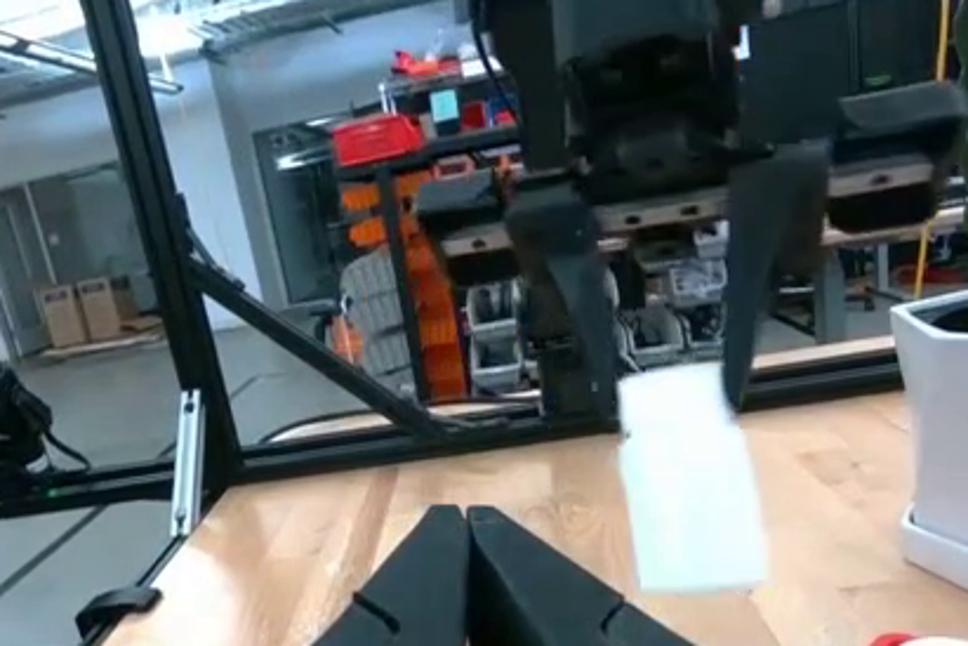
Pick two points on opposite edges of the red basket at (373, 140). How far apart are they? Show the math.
True size ~ 27.2 cm
Opposite edges: (334, 149), (419, 128)
Size in pixels = sqrt((419 - 334)**2 + (149 - 128)**2) = 88 px
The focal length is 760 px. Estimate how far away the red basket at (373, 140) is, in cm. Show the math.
Distance = focal length * true size / size in pixels = 760 * 27.2 / 88 = 234.9 cm
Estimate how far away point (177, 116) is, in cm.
479.9
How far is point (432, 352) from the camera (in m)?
2.51
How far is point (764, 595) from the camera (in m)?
0.43
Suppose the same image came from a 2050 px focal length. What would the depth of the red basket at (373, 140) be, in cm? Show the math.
Distance = focal length * true size / size in pixels = 2050 * 27.2 / 88 = 633.6 cm
